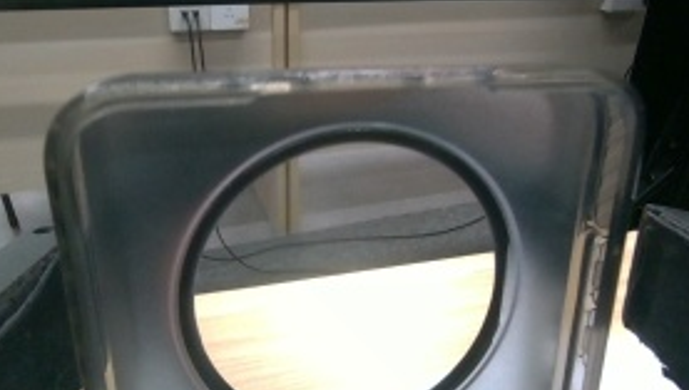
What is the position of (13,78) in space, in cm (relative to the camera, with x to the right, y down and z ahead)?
(-69.1, -24.4, 107.8)

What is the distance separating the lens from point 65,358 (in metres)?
0.076

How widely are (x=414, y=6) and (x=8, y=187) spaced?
1.050 metres

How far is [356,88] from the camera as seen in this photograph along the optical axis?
59 mm

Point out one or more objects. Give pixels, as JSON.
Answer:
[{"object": "upright end panel", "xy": [344, 269]}]

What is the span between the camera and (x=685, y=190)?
1357 millimetres

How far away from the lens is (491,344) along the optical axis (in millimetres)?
82

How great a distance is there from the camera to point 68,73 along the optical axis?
1112 mm

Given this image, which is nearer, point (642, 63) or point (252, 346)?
point (252, 346)

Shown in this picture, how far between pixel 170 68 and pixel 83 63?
0.181 m

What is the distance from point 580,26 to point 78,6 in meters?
1.333

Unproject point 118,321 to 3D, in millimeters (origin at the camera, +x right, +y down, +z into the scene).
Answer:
(-28, 16, 64)

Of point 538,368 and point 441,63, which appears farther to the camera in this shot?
point 441,63

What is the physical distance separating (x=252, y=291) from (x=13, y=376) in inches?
9.46

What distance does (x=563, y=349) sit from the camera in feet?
0.275

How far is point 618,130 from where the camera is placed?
0.066m

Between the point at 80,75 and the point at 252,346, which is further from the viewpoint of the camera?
the point at 80,75

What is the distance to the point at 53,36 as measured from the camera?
107.1 centimetres
